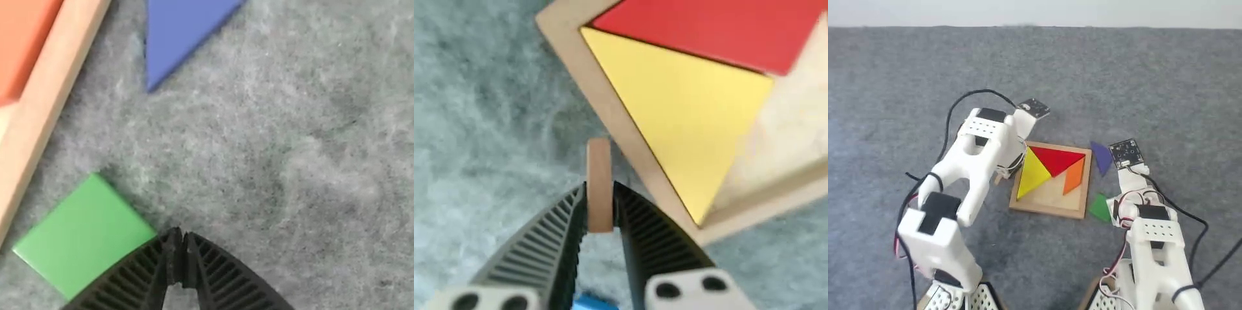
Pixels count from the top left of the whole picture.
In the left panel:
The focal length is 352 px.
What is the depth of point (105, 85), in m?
0.121
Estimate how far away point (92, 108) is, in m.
0.121
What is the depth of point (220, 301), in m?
0.091
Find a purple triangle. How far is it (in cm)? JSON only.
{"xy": [183, 26], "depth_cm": 11.6}
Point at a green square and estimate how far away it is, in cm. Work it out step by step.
Location: (82, 244)
Edges: (44, 277), (126, 202)
Size in pixels = √((126 - 44)² + (277 - 202)²) = 111 px
Physical size ≈ 3.4 cm
Distance = focal length × physical size / size in pixels = 352 × 3.4 / 111 = 10.8 cm
